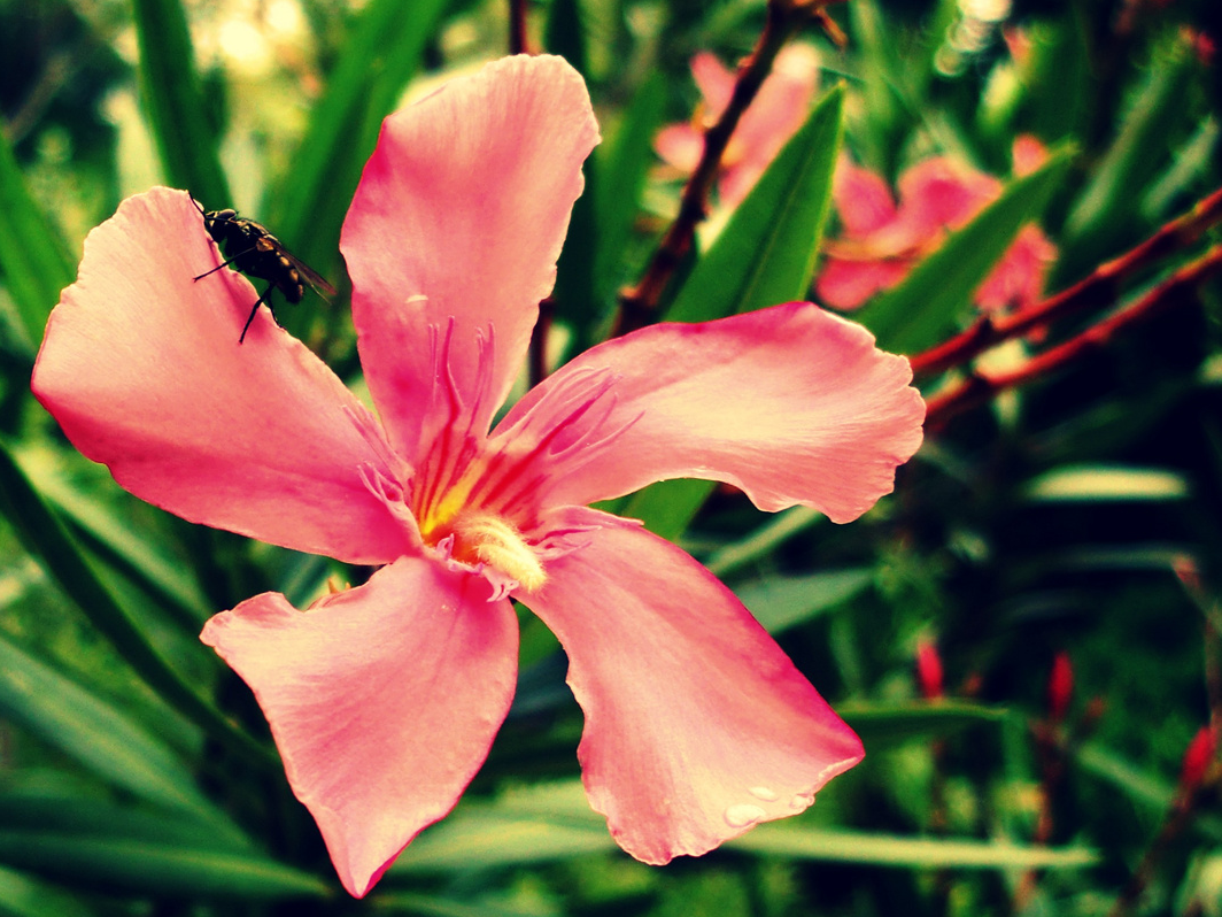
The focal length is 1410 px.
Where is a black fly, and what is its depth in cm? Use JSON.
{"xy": [260, 261], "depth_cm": 7.5}
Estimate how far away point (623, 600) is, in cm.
7.9
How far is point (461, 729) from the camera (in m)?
0.073
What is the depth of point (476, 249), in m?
0.078
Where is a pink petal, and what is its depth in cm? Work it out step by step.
Pixel: (724, 413)
Opposite edges: (500, 426), (922, 403)
Size in the image = √((922 - 500)² + (426 - 403)²) = 423 px
Real size ≈ 2.4 cm
Depth = focal length · real size / size in the image = 1410 · 2.4 / 423 = 8.0 cm
